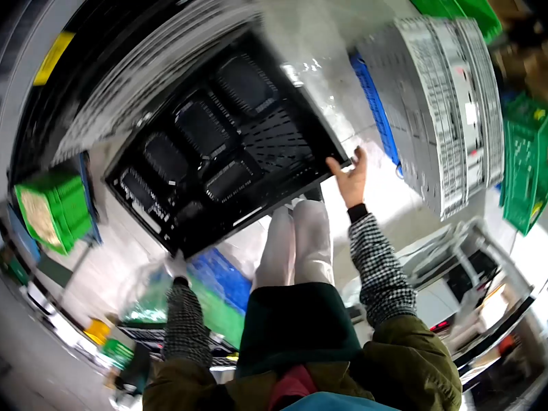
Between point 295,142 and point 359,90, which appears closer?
point 295,142

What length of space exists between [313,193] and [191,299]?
2.239 ft

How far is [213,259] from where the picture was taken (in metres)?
1.067

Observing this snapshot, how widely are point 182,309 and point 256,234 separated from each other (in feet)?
2.418

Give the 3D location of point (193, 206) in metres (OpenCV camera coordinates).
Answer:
(-0.243, 0.001, 0.613)

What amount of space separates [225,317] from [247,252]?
399 mm

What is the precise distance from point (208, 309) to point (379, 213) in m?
1.003

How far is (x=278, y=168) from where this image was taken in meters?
0.622

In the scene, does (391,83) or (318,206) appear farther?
(318,206)

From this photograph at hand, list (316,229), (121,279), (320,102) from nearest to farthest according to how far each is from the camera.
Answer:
(316,229), (320,102), (121,279)

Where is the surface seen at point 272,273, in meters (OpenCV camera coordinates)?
(-0.003, 0.224, 0.676)

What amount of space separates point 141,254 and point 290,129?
127.6cm

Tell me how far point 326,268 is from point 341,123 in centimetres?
61.4

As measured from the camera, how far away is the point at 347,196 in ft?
1.447

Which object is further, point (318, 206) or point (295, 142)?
point (318, 206)

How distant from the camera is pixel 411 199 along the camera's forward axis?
1004mm

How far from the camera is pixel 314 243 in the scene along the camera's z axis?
68.6 cm

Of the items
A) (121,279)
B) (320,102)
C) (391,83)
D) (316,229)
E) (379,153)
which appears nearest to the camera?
(391,83)

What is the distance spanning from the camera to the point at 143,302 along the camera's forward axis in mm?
690

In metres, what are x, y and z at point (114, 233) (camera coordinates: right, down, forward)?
(-1.144, 0.197, 1.200)

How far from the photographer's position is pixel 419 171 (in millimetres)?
578

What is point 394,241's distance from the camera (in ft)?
3.644

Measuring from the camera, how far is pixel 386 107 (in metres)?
0.603
